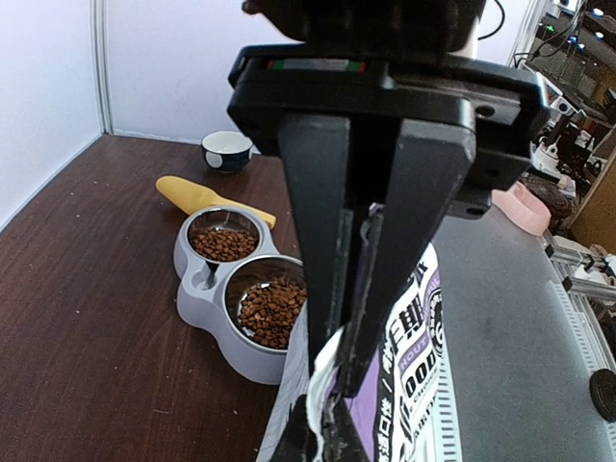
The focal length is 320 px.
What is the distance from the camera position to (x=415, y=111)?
7.5cm

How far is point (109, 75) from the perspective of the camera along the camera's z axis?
0.677 metres

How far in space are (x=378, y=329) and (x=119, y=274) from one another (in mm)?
473

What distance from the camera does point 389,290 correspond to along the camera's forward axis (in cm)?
8.0

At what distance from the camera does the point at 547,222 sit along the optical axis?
72.7 cm

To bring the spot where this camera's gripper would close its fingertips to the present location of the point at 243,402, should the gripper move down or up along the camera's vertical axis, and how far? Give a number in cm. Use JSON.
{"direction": "down", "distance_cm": 13.6}

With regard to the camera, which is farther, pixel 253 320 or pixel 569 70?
pixel 569 70

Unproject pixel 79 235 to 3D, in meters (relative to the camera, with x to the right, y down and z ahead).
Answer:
(-0.419, -0.011, 0.469)

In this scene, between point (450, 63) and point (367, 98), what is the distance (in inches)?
1.16

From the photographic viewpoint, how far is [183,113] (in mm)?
753

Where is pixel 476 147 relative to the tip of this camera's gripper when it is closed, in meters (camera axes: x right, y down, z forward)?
(0.054, -0.085, 0.005)

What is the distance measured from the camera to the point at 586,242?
2151 mm

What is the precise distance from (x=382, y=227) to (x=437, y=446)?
385mm

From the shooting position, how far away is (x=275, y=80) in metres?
0.085

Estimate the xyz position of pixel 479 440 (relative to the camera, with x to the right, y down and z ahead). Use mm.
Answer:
(217, 263, 338)

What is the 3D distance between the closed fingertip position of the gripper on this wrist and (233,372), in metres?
0.314

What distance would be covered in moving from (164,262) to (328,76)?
46.4cm

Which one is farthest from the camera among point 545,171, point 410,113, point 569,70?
point 569,70

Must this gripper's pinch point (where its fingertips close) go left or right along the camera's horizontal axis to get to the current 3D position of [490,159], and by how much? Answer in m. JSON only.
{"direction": "right", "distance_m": 0.060}

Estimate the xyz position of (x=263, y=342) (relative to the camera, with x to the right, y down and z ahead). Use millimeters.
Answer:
(-64, 121, 376)

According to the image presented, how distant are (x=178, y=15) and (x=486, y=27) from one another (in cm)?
70.0

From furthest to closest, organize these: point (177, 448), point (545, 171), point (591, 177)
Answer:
1. point (591, 177)
2. point (545, 171)
3. point (177, 448)

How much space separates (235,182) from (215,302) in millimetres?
347

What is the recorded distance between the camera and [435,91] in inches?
3.14

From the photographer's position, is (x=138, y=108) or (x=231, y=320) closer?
(x=231, y=320)

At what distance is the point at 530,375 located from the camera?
42.2 centimetres

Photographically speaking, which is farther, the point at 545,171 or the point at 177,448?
the point at 545,171
